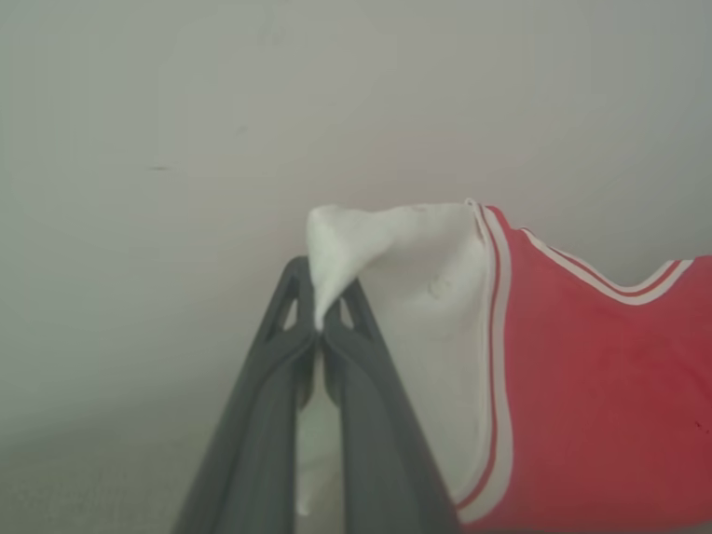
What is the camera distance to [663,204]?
0.50 metres

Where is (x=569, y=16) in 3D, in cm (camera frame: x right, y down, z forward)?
(18.2, -21.4, 37.7)

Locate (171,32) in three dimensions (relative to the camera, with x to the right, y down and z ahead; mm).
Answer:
(-138, -175, 319)

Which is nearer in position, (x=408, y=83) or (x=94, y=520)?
(x=94, y=520)

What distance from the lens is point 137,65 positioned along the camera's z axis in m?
0.33

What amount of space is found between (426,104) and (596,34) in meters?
0.16

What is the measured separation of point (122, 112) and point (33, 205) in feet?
0.37

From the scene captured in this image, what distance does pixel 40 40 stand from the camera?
0.30 metres

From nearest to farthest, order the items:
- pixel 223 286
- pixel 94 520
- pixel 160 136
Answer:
pixel 94 520 → pixel 160 136 → pixel 223 286

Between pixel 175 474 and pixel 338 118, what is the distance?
11.69 inches

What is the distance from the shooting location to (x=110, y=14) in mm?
305

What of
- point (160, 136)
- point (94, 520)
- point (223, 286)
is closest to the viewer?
point (94, 520)

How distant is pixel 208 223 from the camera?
1.306 ft

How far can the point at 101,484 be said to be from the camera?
12.18 inches

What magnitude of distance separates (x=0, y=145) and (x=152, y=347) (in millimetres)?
223

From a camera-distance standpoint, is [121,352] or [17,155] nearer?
[17,155]

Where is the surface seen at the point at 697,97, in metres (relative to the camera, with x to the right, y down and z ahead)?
(0.336, -0.167, 0.442)

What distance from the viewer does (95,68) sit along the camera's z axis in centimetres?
32.0

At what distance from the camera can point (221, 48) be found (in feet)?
1.09

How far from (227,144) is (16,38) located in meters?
0.17

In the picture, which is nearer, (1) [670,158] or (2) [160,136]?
(2) [160,136]

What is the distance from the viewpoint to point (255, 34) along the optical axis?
332 mm

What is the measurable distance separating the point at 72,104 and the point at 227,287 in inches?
7.93
